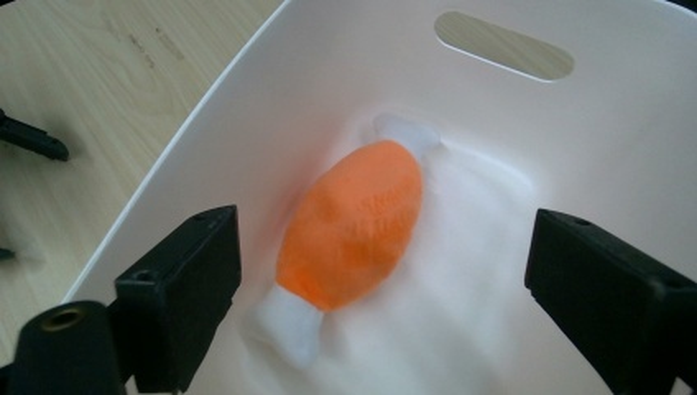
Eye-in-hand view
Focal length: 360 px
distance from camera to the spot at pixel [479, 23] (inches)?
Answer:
Roughly 13.9 inches from the viewpoint.
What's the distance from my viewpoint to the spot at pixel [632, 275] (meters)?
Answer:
The depth is 0.065 meters.
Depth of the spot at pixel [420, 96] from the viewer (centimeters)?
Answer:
About 27.6 centimeters from the camera.
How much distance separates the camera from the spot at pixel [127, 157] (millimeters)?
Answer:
That's 293 millimeters.
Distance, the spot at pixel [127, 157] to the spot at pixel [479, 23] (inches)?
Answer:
roughly 13.7 inches
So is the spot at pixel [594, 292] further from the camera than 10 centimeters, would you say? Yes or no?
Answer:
No.
